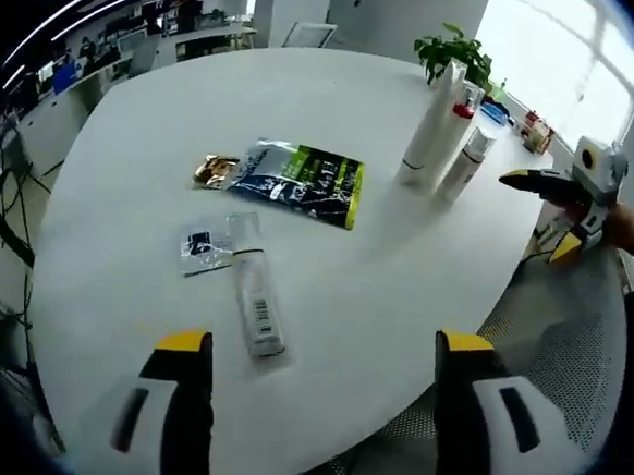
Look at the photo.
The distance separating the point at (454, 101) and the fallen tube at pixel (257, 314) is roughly 30.9 centimeters.
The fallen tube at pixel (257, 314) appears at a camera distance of 15.5 centimeters.
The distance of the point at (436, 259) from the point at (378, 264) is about 7.6 centimeters.
